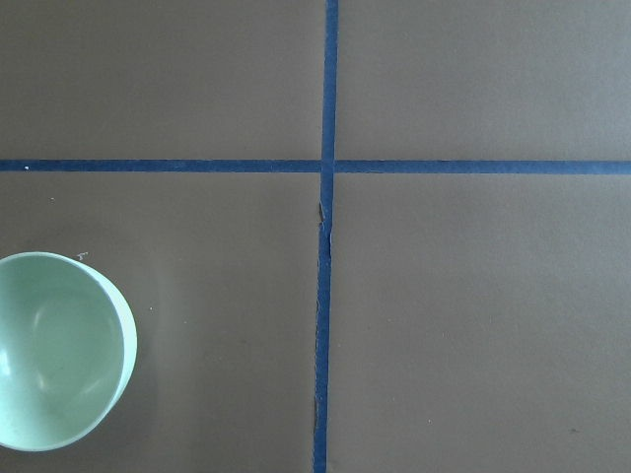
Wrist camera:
The distance between the camera and pixel (x=134, y=438) comes out to 14.2 in.
The estimated distance from pixel (x=428, y=341) to pixel (x=458, y=317) is 1.1 in.
Pixel (x=5, y=317) lies at a distance from pixel (x=243, y=114) of about 9.4 in.
From where the picture was taken, pixel (x=43, y=283) is about 13.6 in away.
Seen from the camera, pixel (x=428, y=341) lies at a depth of 13.6 in.
Judging by eye, pixel (x=458, y=317) is 13.5 in from the camera.
The picture puts pixel (x=5, y=317) at a depth of 13.6 in.
